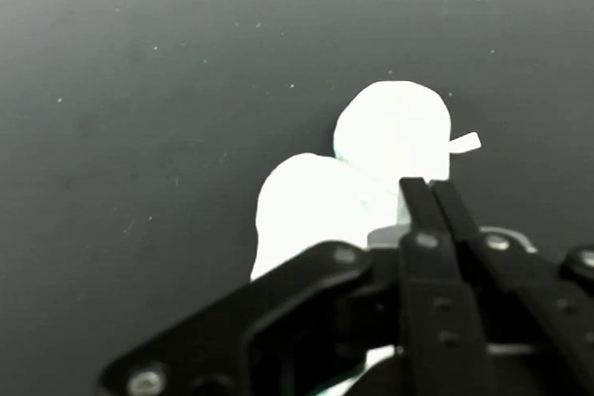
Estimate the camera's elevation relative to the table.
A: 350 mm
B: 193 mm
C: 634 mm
A
